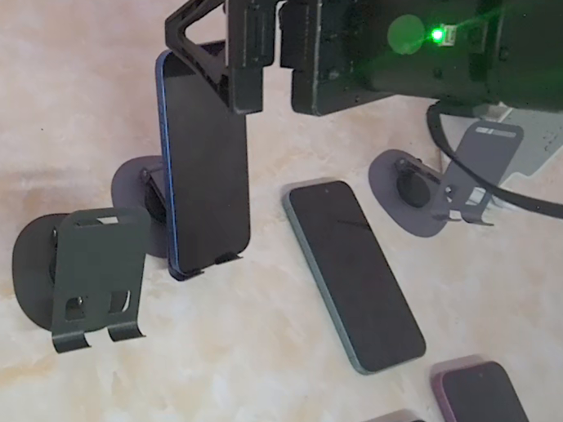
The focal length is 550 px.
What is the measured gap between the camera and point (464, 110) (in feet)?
0.847

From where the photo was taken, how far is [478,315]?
554mm

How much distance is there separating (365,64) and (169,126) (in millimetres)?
142

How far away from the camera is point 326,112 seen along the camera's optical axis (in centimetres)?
26.2

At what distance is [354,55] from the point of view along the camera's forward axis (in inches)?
10.35

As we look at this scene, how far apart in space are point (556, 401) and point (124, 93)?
43.2 cm

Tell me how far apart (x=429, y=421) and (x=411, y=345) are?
2.03 inches

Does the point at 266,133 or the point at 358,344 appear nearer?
the point at 358,344

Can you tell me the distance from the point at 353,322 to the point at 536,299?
218 mm

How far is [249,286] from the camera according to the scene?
1.436 feet

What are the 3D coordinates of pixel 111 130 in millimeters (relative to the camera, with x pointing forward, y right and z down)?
(430, -138, -62)

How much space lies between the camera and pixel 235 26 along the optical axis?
24.9cm

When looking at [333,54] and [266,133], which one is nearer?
[333,54]

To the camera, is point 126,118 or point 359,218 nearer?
point 126,118

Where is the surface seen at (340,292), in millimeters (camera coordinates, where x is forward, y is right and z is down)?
(471, 39, 59)

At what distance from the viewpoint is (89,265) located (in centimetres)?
30.8

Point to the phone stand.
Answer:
(130, 190)

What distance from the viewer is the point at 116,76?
45.5 centimetres
